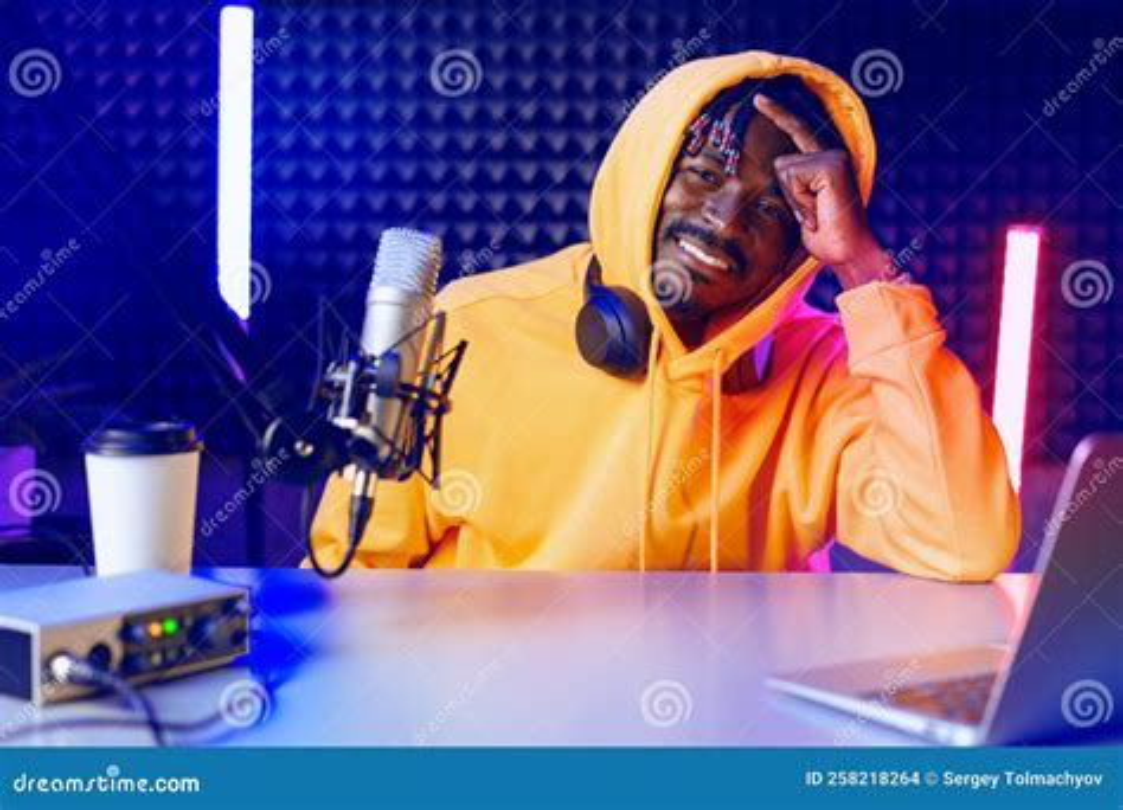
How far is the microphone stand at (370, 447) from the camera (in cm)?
86.7
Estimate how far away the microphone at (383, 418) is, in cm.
88.2
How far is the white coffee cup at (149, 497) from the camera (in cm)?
96.3
